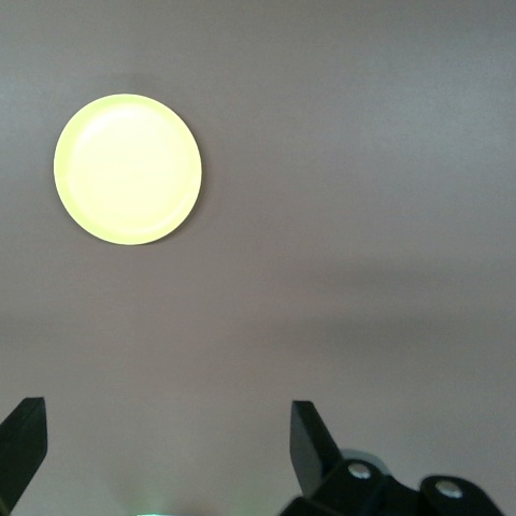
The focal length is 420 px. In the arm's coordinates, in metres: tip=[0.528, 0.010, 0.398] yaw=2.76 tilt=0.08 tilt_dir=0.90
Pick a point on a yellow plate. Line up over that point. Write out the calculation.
Yellow plate: at (127, 156)
Where the gripper would land: (195, 248)
Offset right in the image ≈ -0.085 m
Offset up in the image ≈ 0.120 m
Image right, in the arm's axes = (cos(yaw), sin(yaw)) = (cos(2.76), sin(2.76)) = (-0.928, 0.372)
Image up, in the arm's axes = (-sin(yaw), cos(yaw)) = (-0.372, -0.928)
Move = offset right × image right + offset up × image up = -0.085 × (-0.928, 0.372) + 0.120 × (-0.372, -0.928) = (0.034, -0.143) m
Goal = tip + move = (0.528, 0.010) + (0.034, -0.143) = (0.562, -0.133) m
Length of the move = √(0.034² + (-0.143)²) = 0.147 m
Already lined up (within 0.02 m)? 0.147 ≥ 0.02, so no
